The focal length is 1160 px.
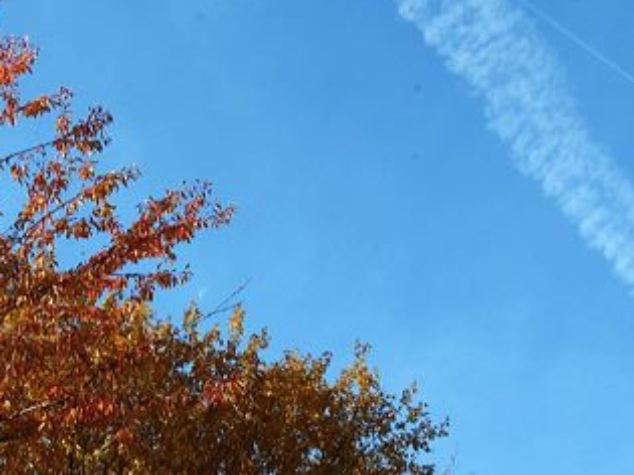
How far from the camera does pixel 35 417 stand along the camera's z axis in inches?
468

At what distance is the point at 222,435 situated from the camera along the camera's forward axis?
1989 cm

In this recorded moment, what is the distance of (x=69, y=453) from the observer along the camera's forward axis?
46.5 feet

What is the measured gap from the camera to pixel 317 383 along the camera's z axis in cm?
2253

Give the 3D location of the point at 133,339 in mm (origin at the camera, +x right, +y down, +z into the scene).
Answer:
(-2329, 1291, 14557)

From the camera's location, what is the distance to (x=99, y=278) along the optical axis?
522 inches

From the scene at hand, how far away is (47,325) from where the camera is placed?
12541 millimetres

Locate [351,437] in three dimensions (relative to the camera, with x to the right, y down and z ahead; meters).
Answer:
(0.63, 3.77, 21.78)

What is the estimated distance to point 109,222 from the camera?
13651 millimetres

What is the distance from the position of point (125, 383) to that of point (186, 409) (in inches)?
147

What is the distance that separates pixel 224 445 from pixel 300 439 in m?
1.73

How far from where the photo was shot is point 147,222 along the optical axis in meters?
13.9

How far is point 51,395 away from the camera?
39.9 feet

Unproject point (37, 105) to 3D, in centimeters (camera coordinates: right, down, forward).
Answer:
(-334, -158, 1375)
